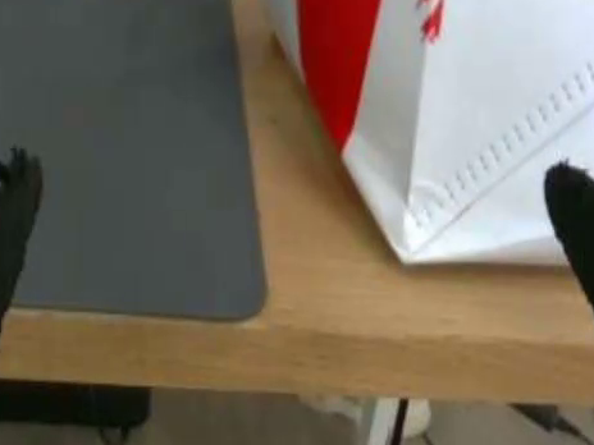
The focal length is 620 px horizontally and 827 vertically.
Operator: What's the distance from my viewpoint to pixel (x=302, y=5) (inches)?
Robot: 11.4 inches.
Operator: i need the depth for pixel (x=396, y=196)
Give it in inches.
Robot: 9.9 inches.
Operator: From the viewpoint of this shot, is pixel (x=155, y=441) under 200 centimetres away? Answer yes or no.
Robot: Yes.
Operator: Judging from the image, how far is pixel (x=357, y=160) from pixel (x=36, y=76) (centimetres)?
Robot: 19.7 centimetres.
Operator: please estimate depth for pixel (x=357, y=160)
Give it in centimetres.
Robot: 26.4 centimetres.
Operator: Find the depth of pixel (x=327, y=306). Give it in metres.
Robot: 0.227 metres.
